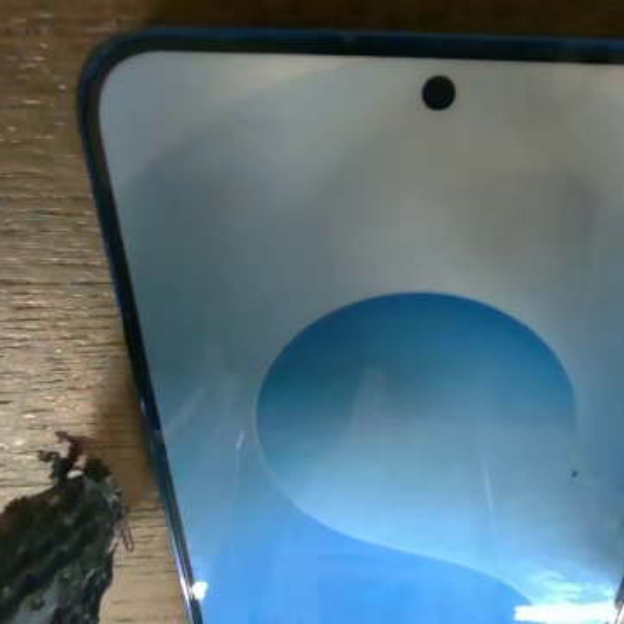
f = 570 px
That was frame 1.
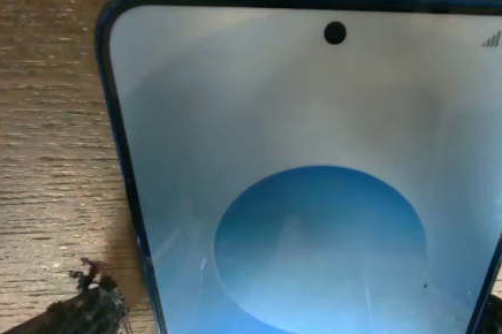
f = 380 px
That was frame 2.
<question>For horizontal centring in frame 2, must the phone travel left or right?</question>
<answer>left</answer>
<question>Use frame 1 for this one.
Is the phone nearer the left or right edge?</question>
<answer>right</answer>
